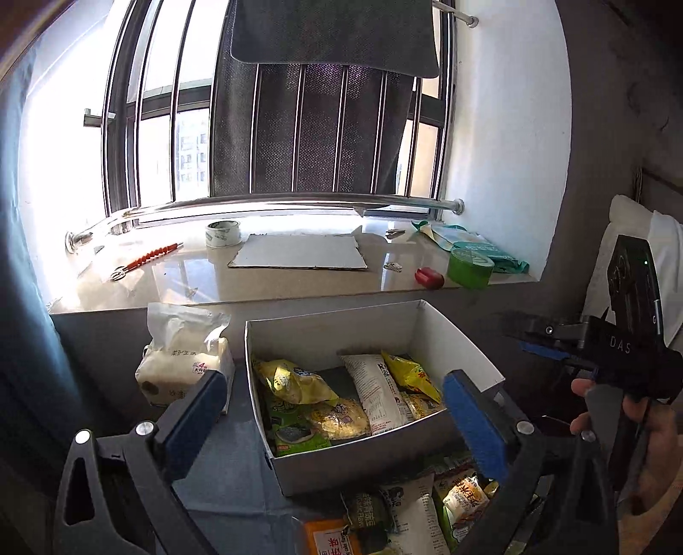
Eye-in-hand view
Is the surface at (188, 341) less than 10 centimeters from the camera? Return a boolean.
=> False
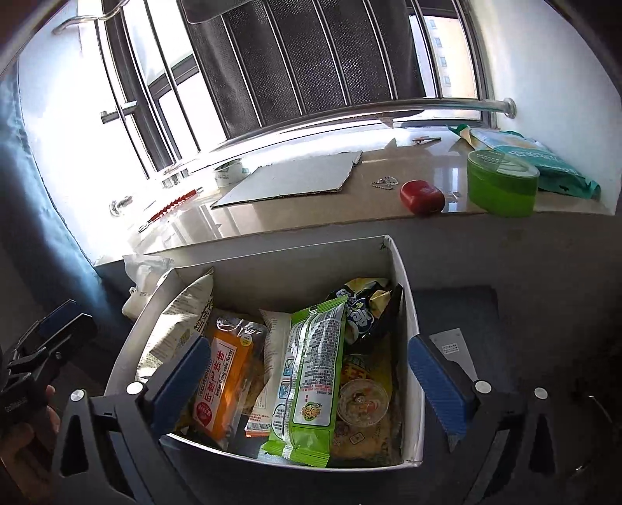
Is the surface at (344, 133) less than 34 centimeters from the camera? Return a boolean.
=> False
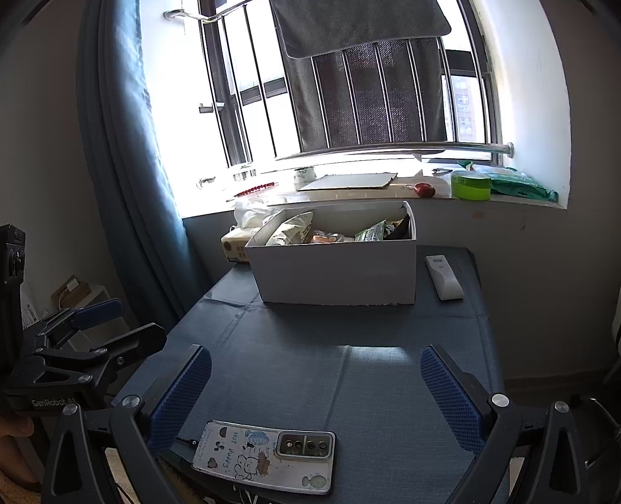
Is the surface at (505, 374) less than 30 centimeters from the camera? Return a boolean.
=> False
